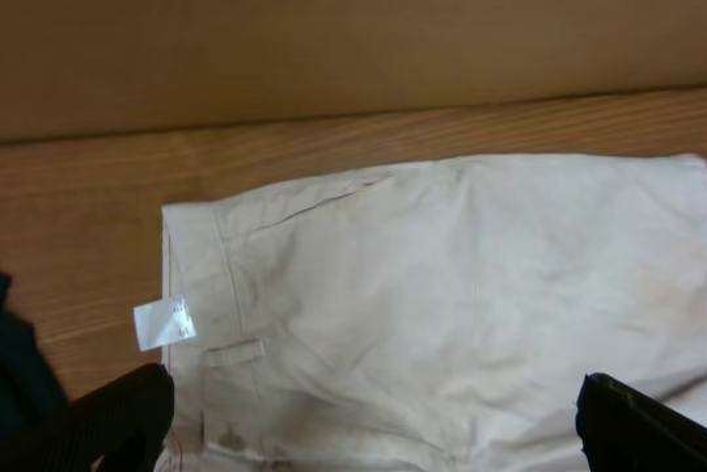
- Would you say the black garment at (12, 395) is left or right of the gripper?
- The lateral correction needed for the black garment at (12, 395) is to the left.
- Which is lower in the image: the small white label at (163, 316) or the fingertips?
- In the image, the fingertips appear lower than the small white label at (163, 316).
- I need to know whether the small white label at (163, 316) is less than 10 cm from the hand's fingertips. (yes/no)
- no
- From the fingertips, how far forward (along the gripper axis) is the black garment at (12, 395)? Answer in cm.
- For the fingertips to be even with the black garment at (12, 395), the arm must advance 16 cm.
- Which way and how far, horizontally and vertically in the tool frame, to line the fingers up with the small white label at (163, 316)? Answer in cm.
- Aligning the claw with the small white label at (163, 316) in the tool frame takes 18 cm left and 14 cm down.
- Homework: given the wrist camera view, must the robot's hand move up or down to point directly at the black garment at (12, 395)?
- To face the black garment at (12, 395) head-on, the arm should shift in its camera frame down.
